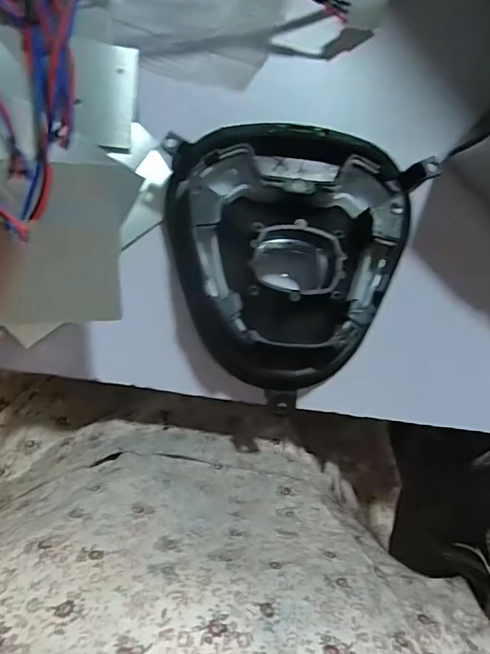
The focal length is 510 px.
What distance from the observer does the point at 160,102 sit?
0.942ft

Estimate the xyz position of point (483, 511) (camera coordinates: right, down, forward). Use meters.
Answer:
(0.378, 0.293, 0.807)

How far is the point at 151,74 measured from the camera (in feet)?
0.935

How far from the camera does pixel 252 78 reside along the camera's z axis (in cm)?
29.7

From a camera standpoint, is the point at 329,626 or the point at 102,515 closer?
the point at 329,626

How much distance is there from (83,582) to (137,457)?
0.345 feet

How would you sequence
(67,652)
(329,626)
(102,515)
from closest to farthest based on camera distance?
(67,652) < (329,626) < (102,515)

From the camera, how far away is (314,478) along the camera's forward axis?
32.6cm

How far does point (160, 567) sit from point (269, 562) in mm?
48

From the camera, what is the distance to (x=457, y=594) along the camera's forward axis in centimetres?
24.7

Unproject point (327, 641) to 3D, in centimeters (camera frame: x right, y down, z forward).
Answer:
(3.0, 11.6, 18.7)

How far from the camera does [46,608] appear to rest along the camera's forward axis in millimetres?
176

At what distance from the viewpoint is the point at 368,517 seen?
0.447m

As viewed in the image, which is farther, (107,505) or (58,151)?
(58,151)

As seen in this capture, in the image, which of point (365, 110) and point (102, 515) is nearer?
point (102, 515)

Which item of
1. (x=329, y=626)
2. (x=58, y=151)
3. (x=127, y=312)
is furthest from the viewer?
(x=127, y=312)

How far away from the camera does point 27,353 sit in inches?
11.24

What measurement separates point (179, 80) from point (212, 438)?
0.216 m

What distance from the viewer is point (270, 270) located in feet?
0.951

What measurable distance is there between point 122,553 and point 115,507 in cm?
3.3

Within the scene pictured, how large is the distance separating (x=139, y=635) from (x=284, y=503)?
5.19 inches

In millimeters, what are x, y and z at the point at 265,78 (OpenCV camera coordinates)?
(12, -146, 298)

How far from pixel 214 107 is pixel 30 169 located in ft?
0.358
